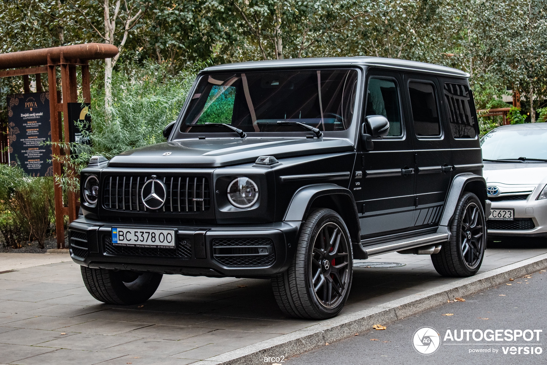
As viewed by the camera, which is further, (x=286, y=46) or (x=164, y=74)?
(x=286, y=46)

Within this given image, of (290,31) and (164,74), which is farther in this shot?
(290,31)

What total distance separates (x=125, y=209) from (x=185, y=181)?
1.94ft

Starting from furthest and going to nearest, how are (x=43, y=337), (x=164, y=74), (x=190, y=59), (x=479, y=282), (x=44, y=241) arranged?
(x=190, y=59)
(x=164, y=74)
(x=44, y=241)
(x=479, y=282)
(x=43, y=337)

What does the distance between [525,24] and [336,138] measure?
22353 mm

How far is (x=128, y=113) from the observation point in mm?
10352

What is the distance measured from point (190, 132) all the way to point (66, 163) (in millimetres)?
4256

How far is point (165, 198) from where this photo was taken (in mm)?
5473

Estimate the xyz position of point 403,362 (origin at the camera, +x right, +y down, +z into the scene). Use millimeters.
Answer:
(850, 1173, 4812)

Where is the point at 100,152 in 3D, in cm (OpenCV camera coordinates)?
(-245, -42, 1039)

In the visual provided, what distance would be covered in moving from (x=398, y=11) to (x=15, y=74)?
12284 millimetres

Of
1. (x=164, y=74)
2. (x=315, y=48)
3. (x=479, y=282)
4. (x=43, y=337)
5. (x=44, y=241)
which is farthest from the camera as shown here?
(x=315, y=48)

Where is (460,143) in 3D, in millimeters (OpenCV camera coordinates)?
(2044, -427, 8062)

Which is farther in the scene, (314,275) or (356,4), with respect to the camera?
(356,4)

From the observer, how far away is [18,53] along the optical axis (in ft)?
36.0

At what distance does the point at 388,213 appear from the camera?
6.74 meters

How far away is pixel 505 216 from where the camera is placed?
10.4 meters

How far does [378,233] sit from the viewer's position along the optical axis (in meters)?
6.62

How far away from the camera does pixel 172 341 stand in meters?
5.11

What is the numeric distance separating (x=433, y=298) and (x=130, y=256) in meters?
2.80

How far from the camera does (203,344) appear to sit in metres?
4.98

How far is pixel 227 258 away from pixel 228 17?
603 inches

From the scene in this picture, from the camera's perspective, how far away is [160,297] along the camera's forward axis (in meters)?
7.02
